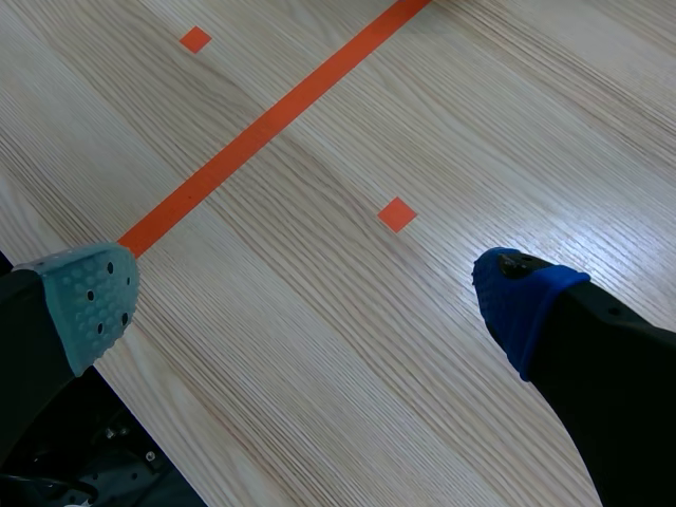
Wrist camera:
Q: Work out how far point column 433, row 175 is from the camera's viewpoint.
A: 29.1 centimeters
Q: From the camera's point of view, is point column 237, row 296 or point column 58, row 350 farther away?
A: point column 237, row 296
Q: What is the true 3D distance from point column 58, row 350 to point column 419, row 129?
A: 27.1 centimeters
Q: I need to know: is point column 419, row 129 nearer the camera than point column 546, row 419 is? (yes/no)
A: no
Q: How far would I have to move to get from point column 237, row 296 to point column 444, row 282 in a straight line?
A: 13.6 centimeters
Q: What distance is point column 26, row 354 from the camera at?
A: 7.3 centimeters
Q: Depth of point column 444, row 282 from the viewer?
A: 27.0 centimeters
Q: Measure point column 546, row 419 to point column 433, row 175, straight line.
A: 17.1 centimeters
